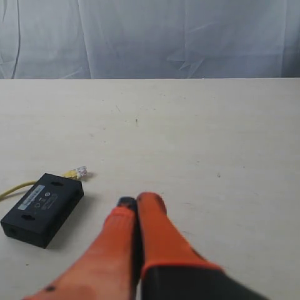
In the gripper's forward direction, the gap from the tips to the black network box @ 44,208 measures 20 cm.
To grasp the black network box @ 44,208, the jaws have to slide left.
